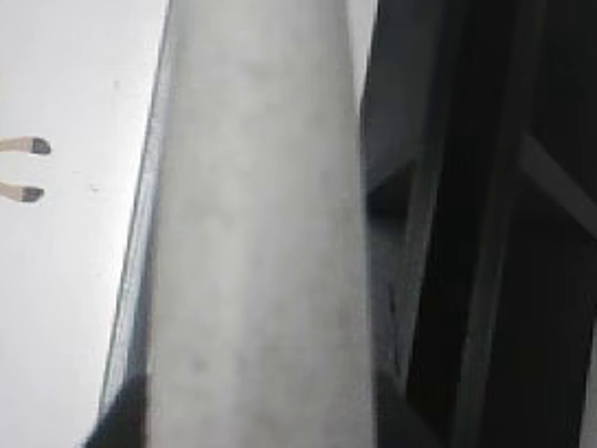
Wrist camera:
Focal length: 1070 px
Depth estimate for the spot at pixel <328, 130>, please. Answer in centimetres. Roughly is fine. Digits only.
9
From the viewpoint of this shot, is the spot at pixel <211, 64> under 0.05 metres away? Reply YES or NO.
NO
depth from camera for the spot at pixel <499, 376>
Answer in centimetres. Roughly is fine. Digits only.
31
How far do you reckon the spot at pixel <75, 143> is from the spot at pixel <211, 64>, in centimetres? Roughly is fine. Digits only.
26
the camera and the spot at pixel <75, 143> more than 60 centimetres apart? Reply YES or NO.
NO
